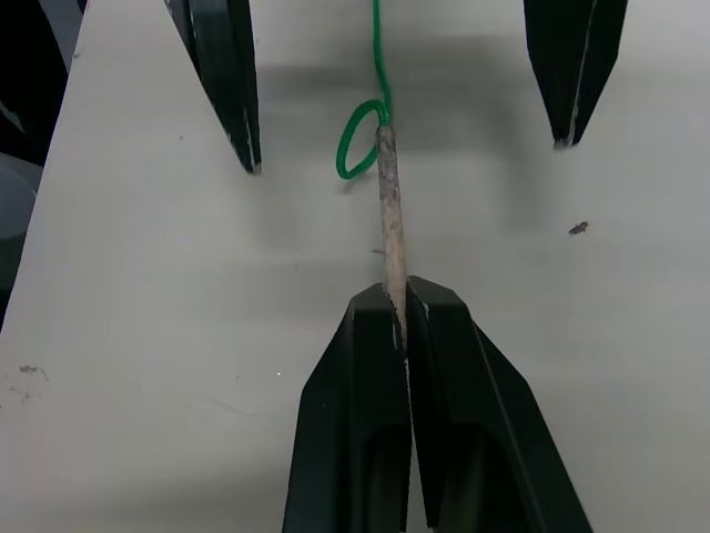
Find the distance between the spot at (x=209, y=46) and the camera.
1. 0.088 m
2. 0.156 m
1
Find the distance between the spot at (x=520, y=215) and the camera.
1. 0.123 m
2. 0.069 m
1
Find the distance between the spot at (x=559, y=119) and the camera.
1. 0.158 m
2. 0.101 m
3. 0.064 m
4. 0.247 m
2
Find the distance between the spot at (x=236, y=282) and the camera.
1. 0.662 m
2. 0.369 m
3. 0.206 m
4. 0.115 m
4
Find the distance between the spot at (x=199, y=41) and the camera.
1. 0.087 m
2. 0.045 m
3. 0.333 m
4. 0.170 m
1
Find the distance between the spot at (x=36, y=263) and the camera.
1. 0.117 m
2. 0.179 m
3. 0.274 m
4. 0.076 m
1
